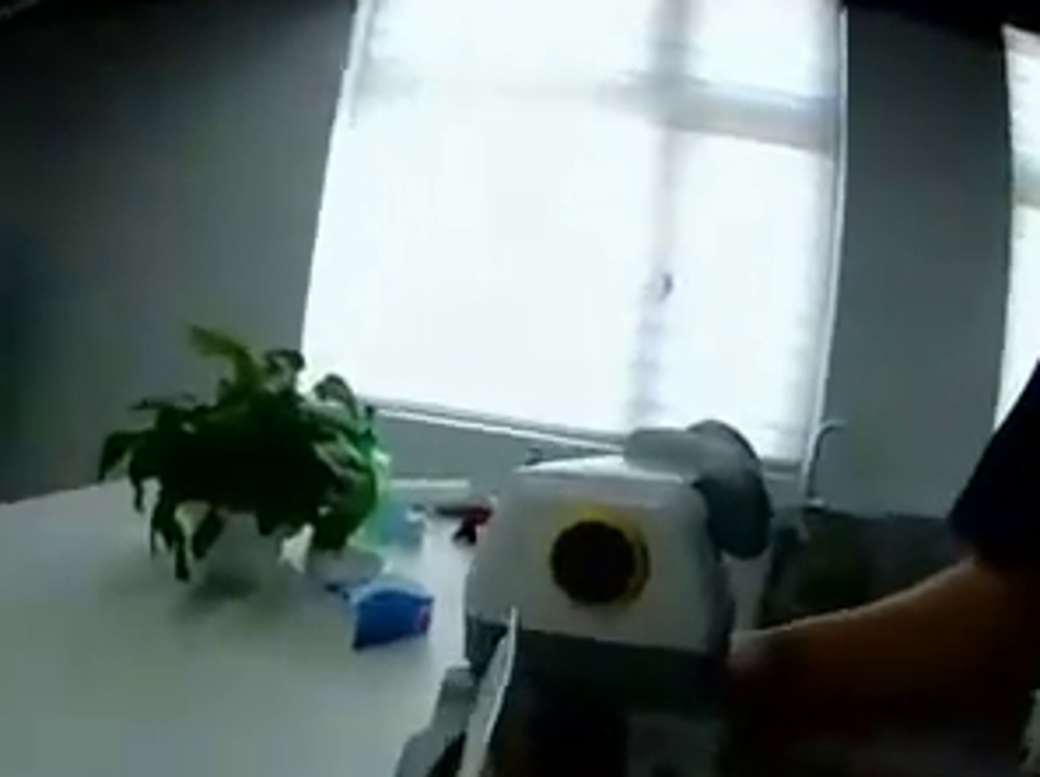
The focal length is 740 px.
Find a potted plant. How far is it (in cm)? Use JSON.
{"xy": [250, 463], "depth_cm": 93.9}
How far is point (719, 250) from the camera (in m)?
2.236
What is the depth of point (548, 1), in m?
2.251
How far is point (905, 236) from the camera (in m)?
2.025
